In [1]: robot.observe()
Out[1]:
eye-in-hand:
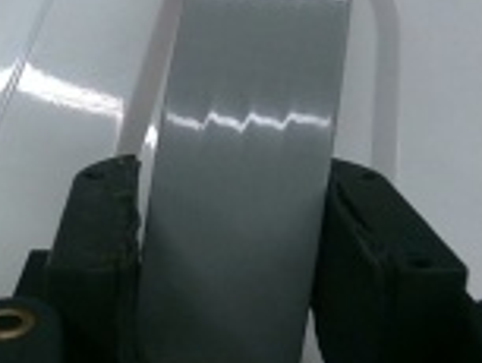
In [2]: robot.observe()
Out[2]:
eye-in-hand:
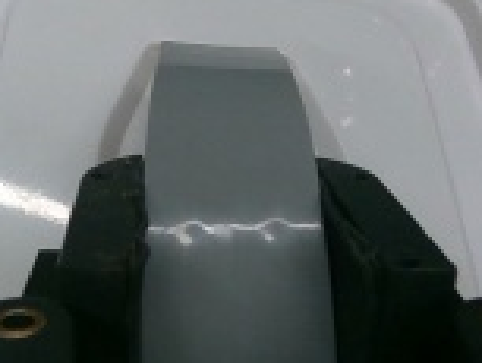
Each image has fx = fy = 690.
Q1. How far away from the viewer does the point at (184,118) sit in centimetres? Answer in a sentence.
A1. The depth is 11.7 centimeters.

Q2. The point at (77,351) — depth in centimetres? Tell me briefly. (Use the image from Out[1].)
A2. Close to 7.5 centimeters.

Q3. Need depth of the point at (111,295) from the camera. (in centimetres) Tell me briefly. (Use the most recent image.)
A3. Estimated at 7.4 centimeters.

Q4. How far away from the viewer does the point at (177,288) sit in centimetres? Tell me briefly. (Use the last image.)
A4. 8.8 centimeters or so.

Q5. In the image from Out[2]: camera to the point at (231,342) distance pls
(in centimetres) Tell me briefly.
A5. About 8.7 centimeters from the camera.

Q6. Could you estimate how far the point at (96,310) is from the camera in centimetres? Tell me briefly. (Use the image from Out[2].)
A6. Approximately 7.5 centimeters.

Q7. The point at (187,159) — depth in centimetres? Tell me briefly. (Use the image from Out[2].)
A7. Estimated at 10.3 centimeters.

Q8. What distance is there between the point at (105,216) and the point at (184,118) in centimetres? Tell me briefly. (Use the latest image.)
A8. Approximately 3.5 centimeters.

